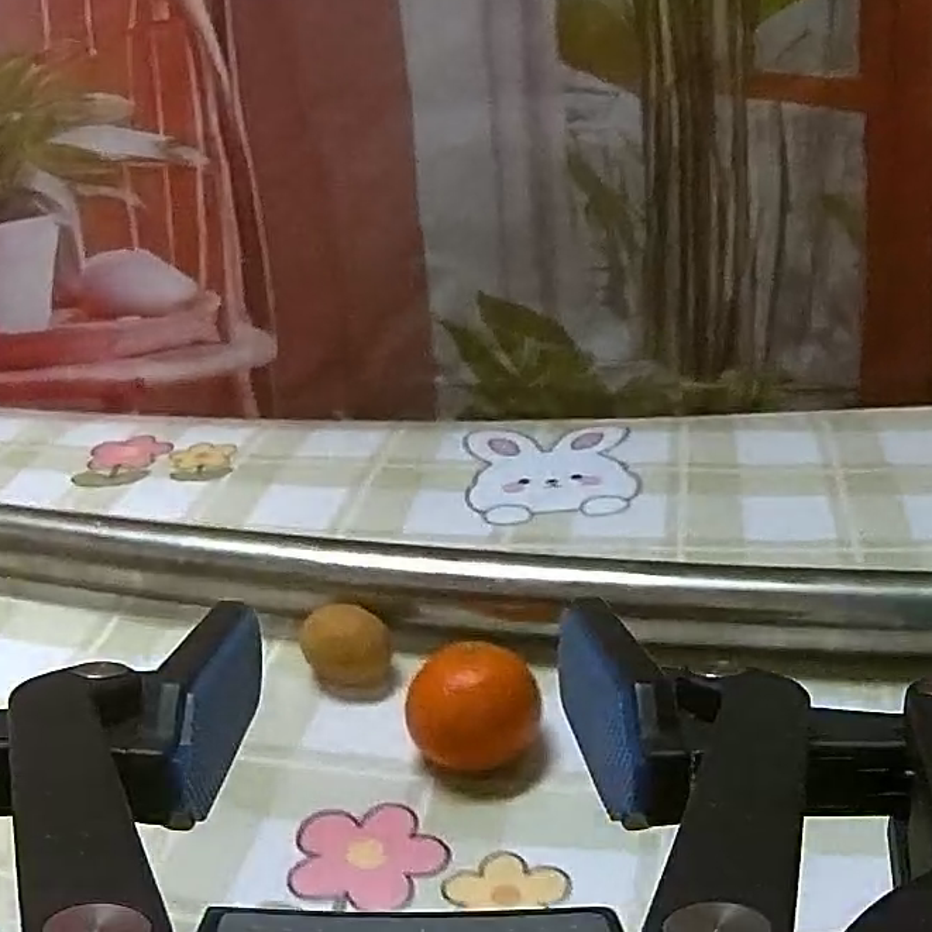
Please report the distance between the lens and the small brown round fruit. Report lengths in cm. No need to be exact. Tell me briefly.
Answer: Roughly 35 centimeters.
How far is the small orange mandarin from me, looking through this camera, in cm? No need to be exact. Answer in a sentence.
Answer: The depth is 30 centimeters.
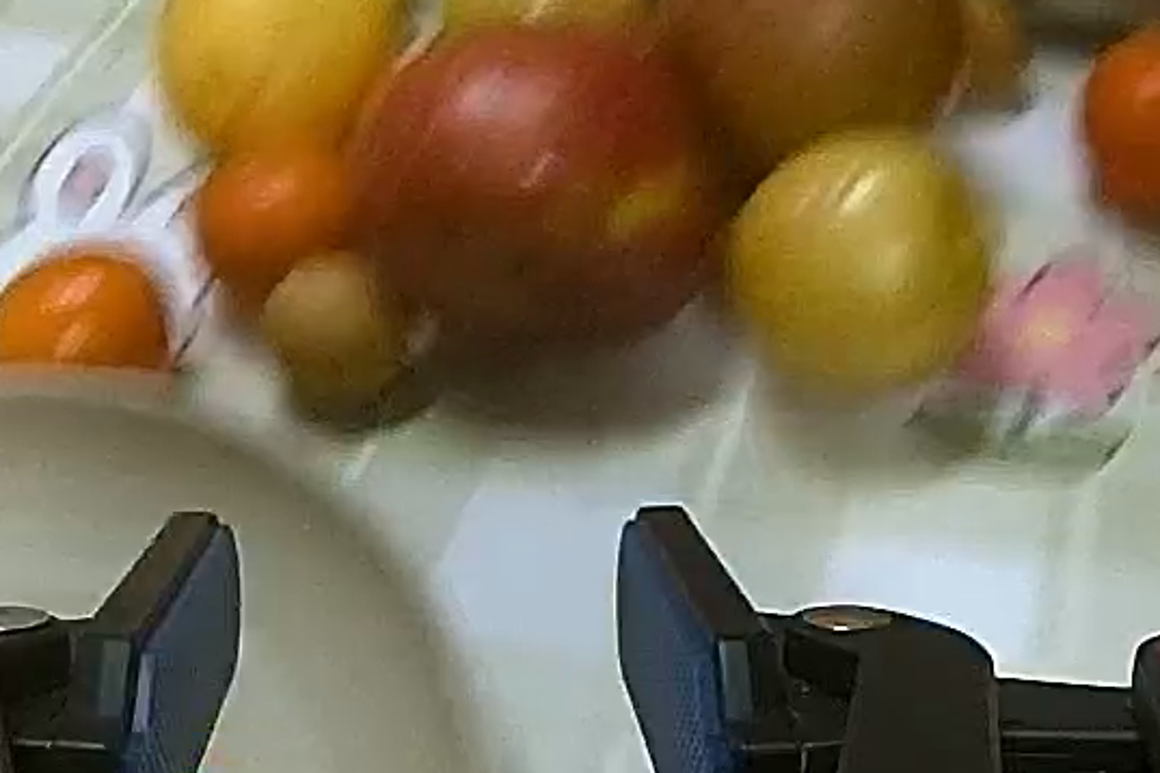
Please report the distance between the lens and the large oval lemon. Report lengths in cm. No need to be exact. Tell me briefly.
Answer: Roughly 38 centimeters.
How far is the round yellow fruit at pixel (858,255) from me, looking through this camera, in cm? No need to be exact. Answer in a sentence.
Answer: The depth is 29 centimeters.
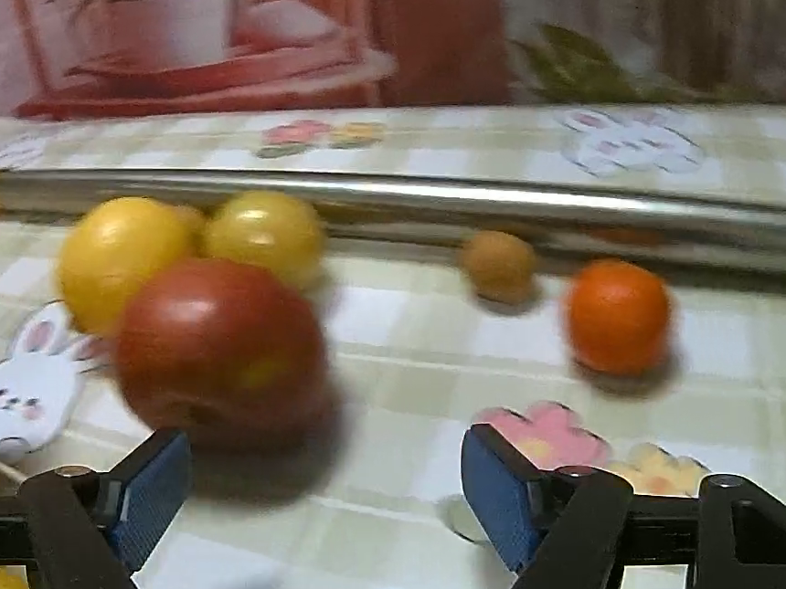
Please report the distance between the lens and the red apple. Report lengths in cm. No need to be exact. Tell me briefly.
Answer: Roughly 21 centimeters.
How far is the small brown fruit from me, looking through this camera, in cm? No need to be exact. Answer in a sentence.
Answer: The depth is 27 centimeters.
